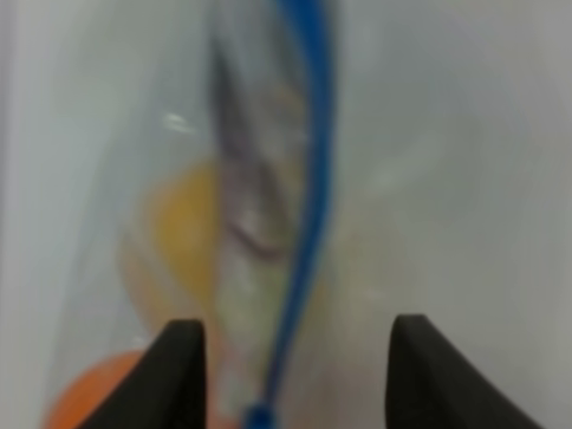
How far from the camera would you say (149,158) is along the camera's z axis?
38.9cm

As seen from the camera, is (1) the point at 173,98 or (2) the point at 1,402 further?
(2) the point at 1,402

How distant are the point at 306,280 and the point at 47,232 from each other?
0.766 feet

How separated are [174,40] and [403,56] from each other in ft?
0.504

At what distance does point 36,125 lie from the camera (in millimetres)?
488

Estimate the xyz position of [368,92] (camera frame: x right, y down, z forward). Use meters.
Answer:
(0.032, -0.048, 0.282)

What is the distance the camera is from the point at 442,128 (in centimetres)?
25.6

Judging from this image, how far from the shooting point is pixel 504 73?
240mm

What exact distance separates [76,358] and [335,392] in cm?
20.6

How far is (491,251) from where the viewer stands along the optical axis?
240 millimetres

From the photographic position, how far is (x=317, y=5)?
0.998 feet

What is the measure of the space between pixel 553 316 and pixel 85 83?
12.63 inches

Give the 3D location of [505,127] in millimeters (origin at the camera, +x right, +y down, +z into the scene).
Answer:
(72, -29, 239)

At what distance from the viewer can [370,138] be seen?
280mm

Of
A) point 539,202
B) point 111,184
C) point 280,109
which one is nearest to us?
point 539,202

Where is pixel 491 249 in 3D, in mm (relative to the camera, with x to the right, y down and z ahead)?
(68, 12, 240)

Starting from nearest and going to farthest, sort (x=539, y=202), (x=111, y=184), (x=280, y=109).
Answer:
(x=539, y=202), (x=280, y=109), (x=111, y=184)

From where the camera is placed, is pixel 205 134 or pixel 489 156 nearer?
pixel 489 156

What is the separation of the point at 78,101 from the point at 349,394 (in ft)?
0.881

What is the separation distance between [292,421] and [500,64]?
0.535 feet

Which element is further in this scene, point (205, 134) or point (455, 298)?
point (205, 134)

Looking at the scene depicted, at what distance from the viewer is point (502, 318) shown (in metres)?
0.236

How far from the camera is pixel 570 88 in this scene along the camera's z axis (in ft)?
0.732
